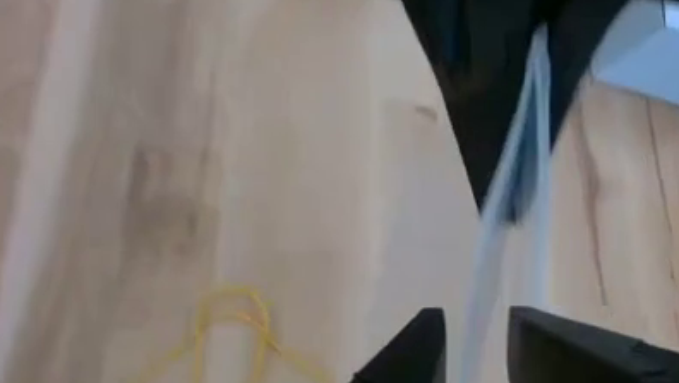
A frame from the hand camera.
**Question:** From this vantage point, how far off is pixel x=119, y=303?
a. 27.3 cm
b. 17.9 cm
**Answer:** a

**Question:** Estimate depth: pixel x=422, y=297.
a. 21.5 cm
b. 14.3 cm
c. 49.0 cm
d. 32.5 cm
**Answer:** d

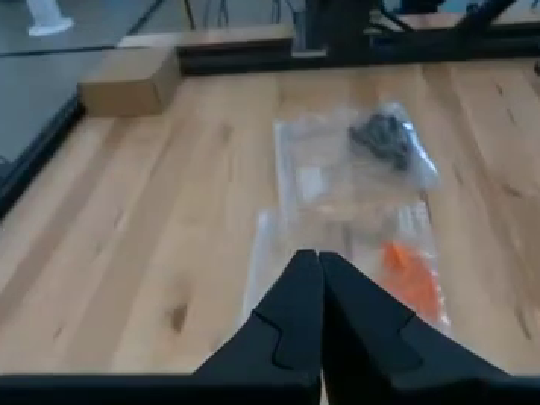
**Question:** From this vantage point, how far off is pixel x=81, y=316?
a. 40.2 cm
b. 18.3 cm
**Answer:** a

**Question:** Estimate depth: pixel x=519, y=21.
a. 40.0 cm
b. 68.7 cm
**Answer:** b

